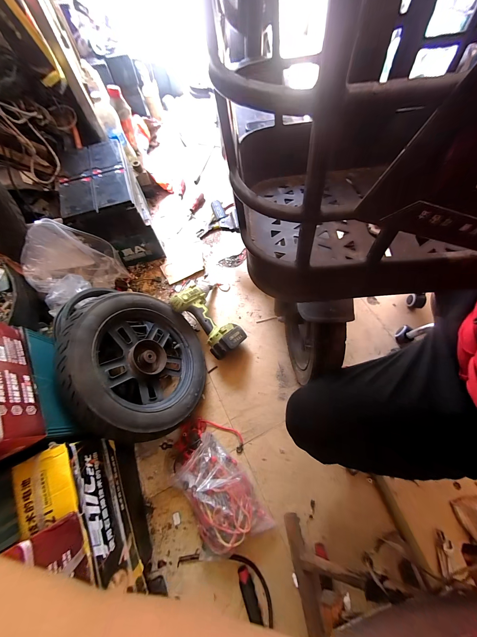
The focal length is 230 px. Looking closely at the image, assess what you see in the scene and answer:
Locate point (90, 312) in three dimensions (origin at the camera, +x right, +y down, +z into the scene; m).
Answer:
(-0.323, -0.012, 0.493)

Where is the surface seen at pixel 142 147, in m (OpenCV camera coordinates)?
(-0.465, -0.826, 1.095)

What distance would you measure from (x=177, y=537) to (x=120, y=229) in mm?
869

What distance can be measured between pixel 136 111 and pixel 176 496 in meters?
1.561

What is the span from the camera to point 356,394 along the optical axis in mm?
378

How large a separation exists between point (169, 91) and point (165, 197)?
2.499 ft

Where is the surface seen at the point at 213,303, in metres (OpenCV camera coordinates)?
(-0.091, -0.052, 0.813)

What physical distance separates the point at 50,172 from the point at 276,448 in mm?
1066

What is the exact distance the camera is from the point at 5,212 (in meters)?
0.606

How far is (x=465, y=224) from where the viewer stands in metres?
0.137

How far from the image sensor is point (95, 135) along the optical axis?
80.4cm

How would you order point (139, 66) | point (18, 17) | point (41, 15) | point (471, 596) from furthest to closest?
point (139, 66) → point (41, 15) → point (18, 17) → point (471, 596)

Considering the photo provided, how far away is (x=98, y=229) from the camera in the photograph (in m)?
0.686

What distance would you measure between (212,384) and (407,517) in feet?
1.991

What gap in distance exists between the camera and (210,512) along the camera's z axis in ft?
1.734

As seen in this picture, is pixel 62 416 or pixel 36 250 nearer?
pixel 62 416

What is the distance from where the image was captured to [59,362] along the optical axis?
1.396 feet

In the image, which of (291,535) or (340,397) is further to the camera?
(291,535)

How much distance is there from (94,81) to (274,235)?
1.114 metres

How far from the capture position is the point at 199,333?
2.523ft

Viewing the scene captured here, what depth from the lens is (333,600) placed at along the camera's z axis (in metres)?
0.317

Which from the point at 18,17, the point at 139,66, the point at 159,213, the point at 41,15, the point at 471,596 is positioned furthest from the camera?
the point at 139,66

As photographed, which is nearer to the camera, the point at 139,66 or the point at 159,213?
the point at 159,213
